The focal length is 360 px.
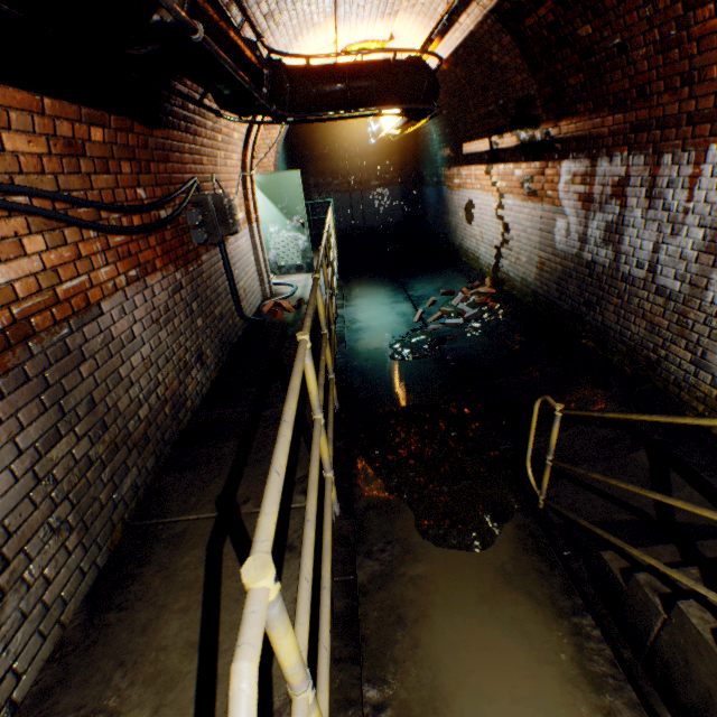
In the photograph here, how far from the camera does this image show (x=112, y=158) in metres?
2.51

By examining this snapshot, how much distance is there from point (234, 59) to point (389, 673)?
416 centimetres

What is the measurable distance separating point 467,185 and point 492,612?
803 cm

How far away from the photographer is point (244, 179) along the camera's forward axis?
19.4ft

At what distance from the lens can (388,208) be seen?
14.2m

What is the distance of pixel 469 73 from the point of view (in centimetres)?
570

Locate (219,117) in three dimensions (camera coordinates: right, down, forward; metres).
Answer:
(-1.28, -2.22, 3.30)

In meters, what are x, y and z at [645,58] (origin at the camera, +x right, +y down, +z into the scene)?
(2.40, -2.51, 3.00)

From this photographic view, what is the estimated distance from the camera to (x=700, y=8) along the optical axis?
2.45 meters

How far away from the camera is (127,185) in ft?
8.88

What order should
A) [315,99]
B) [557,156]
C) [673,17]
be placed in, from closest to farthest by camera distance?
[673,17] < [315,99] < [557,156]

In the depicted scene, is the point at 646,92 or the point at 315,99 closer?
the point at 646,92

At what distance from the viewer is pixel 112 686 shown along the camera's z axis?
164cm

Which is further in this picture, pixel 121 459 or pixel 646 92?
pixel 646 92

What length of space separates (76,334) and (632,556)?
3838mm

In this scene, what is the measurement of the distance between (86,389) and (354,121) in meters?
13.8

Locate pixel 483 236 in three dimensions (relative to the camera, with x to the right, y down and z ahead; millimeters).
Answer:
(2632, -2562, 7555)

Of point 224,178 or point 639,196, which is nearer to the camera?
point 639,196

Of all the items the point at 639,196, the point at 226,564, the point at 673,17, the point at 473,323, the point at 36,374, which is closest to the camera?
the point at 36,374

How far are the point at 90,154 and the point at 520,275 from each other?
19.3 feet

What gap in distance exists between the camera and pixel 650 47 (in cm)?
291

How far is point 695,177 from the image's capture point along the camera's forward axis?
9.50ft

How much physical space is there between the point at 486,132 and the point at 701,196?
14.9 ft
